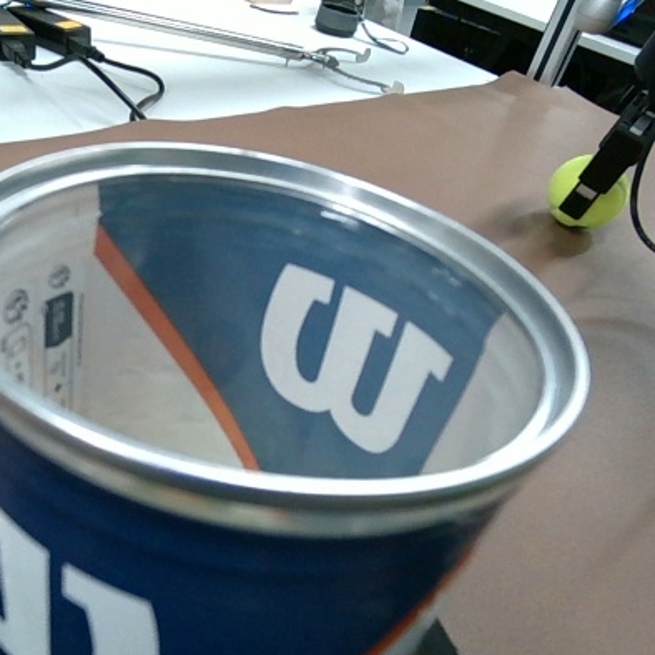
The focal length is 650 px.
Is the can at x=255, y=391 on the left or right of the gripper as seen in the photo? right
